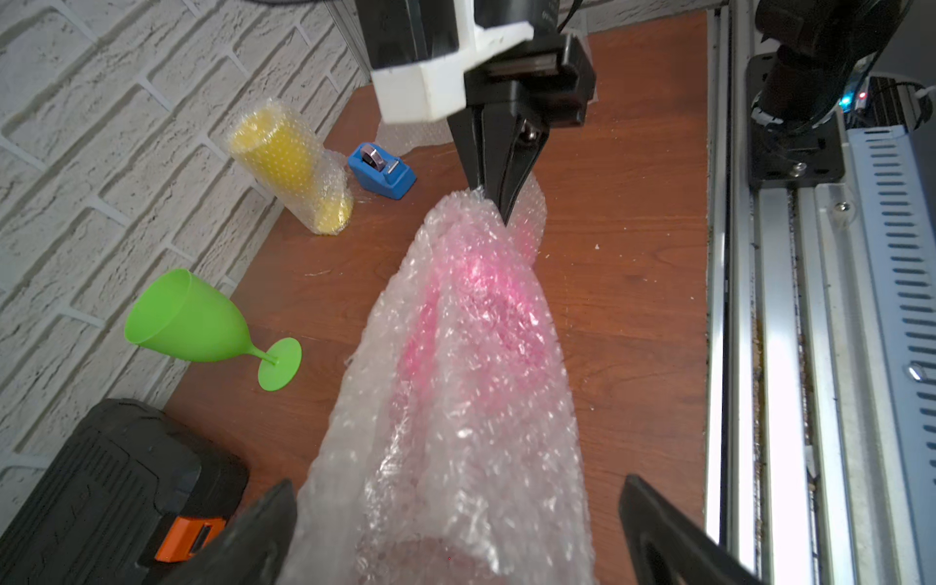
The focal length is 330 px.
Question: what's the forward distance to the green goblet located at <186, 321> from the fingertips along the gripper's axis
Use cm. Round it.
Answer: 22

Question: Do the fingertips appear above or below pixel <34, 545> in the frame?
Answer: above

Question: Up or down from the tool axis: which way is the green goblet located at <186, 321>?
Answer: down

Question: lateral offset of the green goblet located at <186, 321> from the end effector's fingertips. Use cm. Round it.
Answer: left by 28

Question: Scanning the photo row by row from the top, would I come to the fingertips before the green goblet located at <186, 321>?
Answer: no

